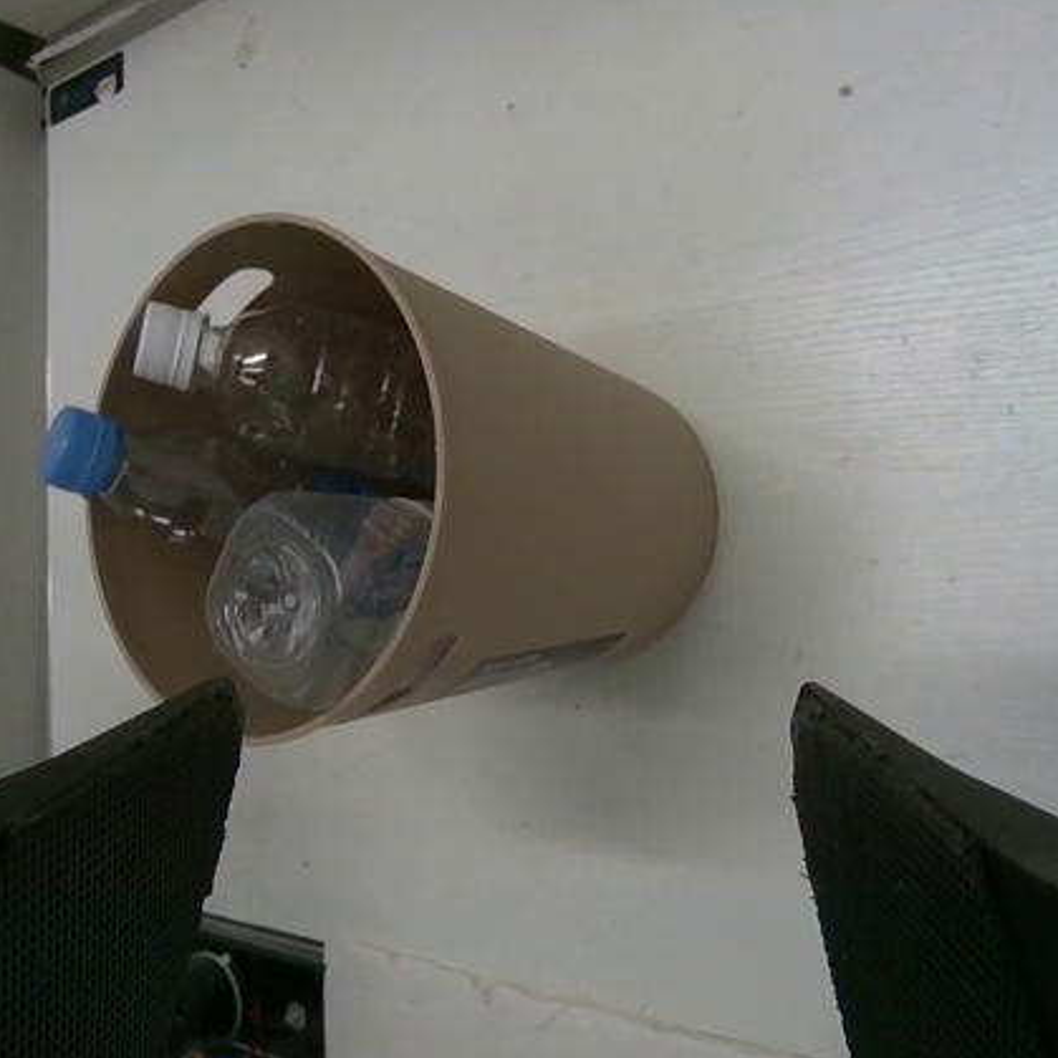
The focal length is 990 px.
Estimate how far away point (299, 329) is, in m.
0.391
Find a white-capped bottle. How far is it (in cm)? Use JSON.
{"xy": [291, 354], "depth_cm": 38.9}
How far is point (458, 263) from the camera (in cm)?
61.6
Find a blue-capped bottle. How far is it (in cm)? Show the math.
Pixel: (122, 468)
Edge pixels: (187, 543), (208, 434)
Apparent size = √((208 − 187)² + (543 − 434)²) = 111 px
Real size ≈ 4.6 cm
Distance = focal length × real size / apparent size = 990 × 4.6 / 111 = 41.0 cm
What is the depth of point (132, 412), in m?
0.410
